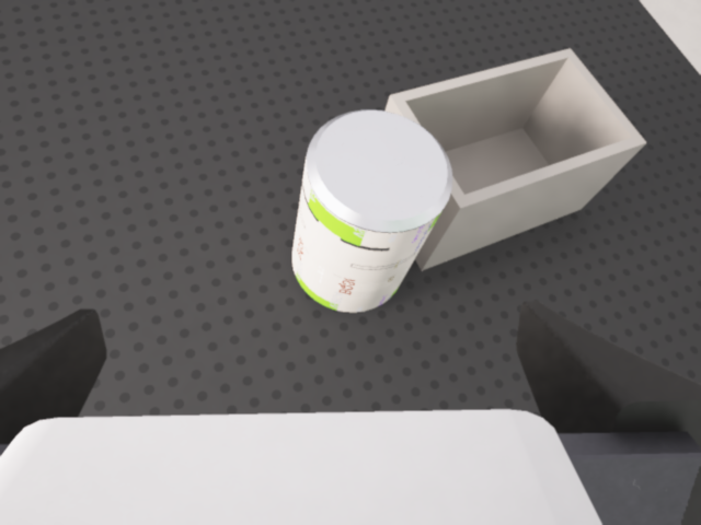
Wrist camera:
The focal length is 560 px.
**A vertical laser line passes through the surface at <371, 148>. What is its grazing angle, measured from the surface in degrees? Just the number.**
90

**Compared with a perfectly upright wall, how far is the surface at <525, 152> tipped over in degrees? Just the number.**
90

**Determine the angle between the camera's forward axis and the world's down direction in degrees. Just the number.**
28

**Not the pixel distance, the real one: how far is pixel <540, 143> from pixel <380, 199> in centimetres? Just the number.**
22.1

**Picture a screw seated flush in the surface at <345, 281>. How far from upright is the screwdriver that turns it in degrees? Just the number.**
90

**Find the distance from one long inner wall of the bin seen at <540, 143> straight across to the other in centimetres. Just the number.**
7.2

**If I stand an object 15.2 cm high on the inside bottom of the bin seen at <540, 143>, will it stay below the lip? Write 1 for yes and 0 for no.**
0

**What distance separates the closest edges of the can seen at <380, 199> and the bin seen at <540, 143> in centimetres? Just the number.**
0.7

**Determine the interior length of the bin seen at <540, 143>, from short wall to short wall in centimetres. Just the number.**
12.9

